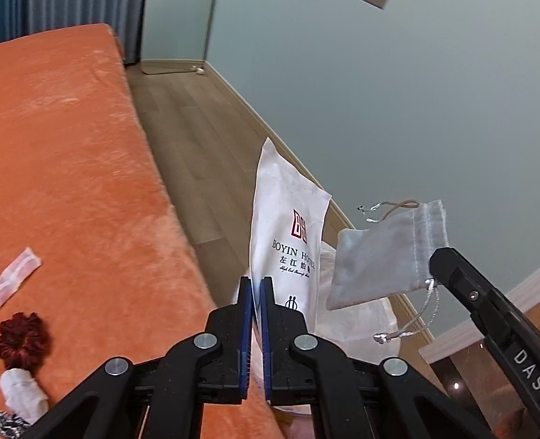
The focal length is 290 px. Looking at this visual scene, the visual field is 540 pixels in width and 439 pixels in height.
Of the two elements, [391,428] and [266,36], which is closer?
[391,428]

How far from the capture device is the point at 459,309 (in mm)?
848

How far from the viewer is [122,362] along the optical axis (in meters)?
0.064

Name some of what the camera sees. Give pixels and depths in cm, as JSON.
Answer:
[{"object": "white hotel packet", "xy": [287, 234], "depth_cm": 12.8}, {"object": "dark red scrunchie", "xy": [24, 337], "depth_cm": 23.8}, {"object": "orange bedspread", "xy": [21, 168], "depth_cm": 39.5}]

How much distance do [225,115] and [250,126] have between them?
16.6 cm

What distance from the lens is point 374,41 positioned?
85.4 cm

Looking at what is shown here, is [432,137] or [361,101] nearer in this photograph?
[432,137]

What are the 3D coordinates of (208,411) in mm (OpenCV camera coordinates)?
(-69, 226, 279)

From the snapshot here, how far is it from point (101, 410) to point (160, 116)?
158.1 centimetres

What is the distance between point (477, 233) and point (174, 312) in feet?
2.925

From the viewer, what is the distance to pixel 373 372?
0.068 meters

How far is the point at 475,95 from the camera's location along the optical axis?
25.18 inches

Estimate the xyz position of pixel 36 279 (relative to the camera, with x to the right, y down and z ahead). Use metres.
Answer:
(-0.325, 0.088, 0.300)

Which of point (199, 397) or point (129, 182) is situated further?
point (129, 182)

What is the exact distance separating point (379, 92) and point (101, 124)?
35.18 inches

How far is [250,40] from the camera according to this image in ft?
4.620

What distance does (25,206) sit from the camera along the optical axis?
0.357 metres

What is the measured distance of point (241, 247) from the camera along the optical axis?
1.045m
